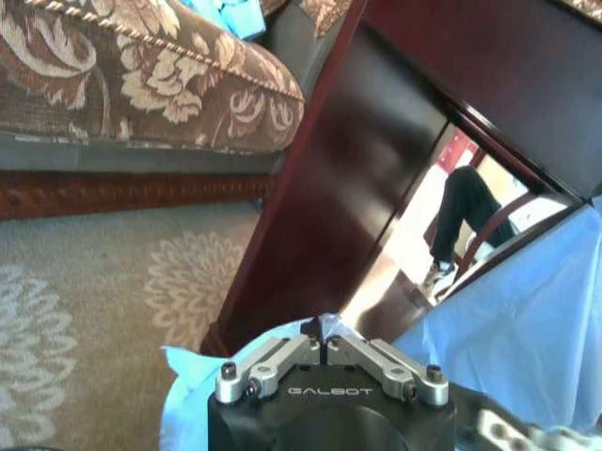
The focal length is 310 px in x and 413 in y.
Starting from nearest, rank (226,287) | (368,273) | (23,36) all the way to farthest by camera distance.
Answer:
(23,36)
(226,287)
(368,273)

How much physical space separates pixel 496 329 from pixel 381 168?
2.081 ft

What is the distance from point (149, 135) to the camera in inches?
25.97

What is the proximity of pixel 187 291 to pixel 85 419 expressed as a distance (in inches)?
13.15

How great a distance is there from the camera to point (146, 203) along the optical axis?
2.797ft

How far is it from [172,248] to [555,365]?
0.90 meters

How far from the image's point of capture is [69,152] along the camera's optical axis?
0.64m

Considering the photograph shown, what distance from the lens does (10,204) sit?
1.996ft

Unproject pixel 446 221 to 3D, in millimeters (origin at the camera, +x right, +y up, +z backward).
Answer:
(775, 33, -1671)

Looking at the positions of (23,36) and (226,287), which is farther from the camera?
(226,287)

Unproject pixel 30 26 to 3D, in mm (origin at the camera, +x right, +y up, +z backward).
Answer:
(-410, 227, -458)

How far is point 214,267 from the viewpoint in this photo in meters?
0.97

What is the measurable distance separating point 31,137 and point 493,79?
730mm

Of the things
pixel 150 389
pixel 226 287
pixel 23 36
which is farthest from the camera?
pixel 226 287

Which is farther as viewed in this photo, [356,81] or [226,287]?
[226,287]

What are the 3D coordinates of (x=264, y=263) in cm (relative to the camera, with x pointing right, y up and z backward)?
(-9.1, -5.8, -69.9)

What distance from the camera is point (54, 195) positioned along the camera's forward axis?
2.163 feet

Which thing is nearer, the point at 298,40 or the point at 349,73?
the point at 349,73

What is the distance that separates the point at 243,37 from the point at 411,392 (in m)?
0.99

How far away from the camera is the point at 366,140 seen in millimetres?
770

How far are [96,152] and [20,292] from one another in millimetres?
261

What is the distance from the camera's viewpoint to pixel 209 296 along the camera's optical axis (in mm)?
887

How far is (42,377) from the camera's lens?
56.0cm
